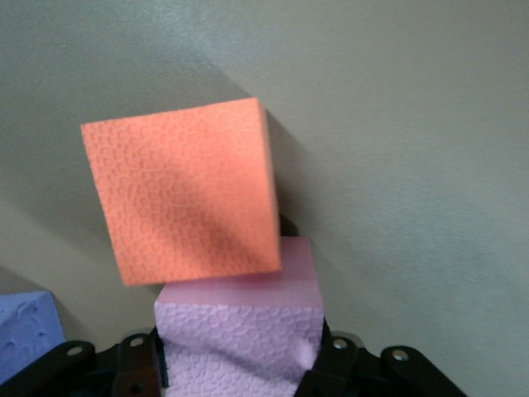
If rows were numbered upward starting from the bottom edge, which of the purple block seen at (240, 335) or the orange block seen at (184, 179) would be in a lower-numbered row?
The purple block.
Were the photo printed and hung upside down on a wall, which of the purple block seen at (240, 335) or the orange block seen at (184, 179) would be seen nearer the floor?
The orange block.
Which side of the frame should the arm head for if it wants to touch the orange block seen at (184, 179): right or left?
Left.
